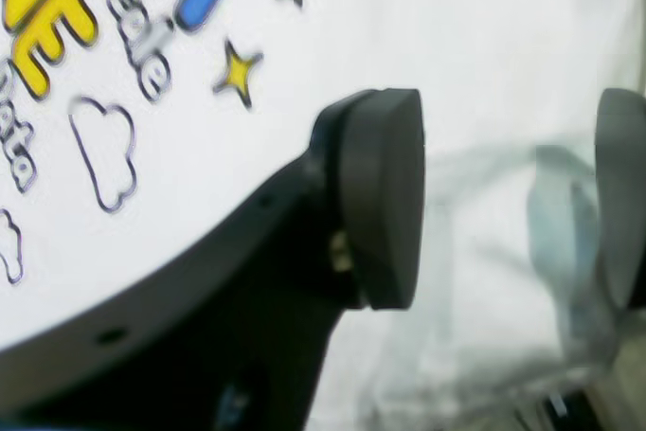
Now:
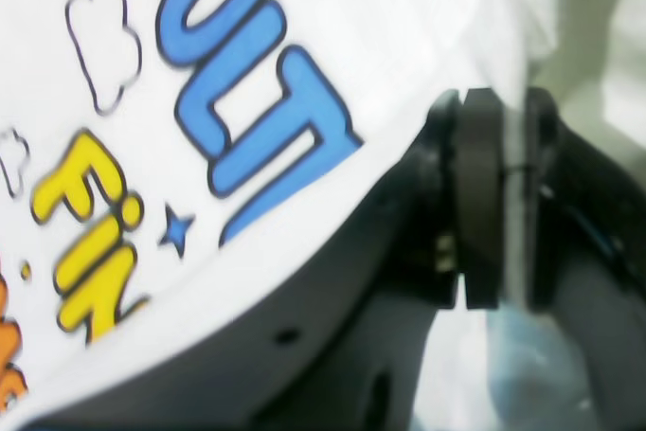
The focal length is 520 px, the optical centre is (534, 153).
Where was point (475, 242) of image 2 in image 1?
on the gripper
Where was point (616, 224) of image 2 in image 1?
on the gripper
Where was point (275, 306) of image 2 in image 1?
on the gripper
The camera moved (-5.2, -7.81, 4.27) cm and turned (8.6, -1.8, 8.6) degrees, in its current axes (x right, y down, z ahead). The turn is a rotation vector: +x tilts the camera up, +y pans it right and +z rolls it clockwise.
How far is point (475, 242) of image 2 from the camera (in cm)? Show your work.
Same point in image 1: it moves with the camera, so can't triangulate
Depth by eye ≈ 9.5 cm
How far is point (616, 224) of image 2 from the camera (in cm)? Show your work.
Same point in image 1: it moves with the camera, so can't triangulate
Depth by eye ≈ 7.7 cm
